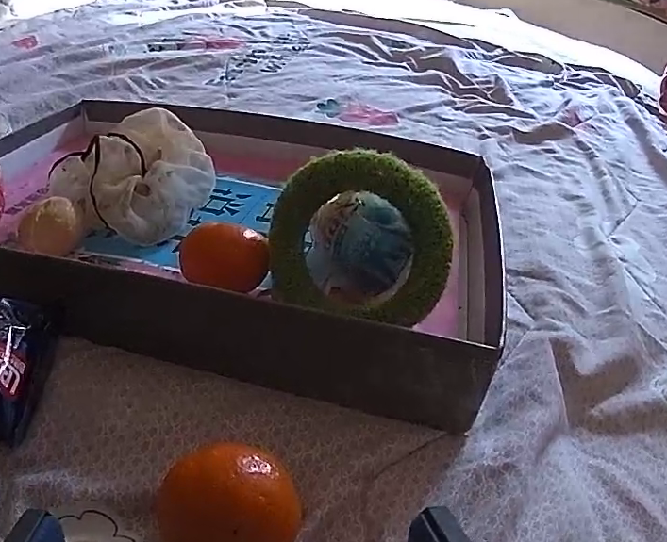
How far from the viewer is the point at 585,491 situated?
7.38 inches

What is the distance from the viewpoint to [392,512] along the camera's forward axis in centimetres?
16.6

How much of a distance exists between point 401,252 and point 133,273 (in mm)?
101

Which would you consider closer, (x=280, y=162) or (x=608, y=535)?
(x=608, y=535)

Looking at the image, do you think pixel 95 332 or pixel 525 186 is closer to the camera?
pixel 95 332

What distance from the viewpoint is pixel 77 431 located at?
17.5 centimetres

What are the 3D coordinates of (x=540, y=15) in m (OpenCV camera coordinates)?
(1.034, -1.264, 2.518)

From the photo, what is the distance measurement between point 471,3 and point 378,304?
2.772m

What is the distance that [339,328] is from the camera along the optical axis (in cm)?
19.0

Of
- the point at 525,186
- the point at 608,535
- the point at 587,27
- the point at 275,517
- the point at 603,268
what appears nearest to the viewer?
the point at 275,517

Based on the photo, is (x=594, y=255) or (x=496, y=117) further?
(x=496, y=117)

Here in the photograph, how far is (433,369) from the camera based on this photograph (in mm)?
190

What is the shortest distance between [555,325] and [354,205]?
11.6 centimetres

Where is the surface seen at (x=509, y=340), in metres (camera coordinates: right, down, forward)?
(0.080, 0.029, 0.254)

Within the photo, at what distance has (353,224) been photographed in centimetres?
23.0

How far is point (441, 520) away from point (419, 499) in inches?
2.95

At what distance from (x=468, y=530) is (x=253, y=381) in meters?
0.093

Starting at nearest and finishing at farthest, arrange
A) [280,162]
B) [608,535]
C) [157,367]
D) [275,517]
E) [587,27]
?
[275,517]
[608,535]
[157,367]
[280,162]
[587,27]

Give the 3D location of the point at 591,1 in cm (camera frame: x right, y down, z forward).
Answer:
(129.0, -134.9, 242.9)

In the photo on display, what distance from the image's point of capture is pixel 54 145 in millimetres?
379

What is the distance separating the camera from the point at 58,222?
9.53 inches

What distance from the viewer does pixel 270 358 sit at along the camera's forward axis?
20.1 cm

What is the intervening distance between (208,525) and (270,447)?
50mm
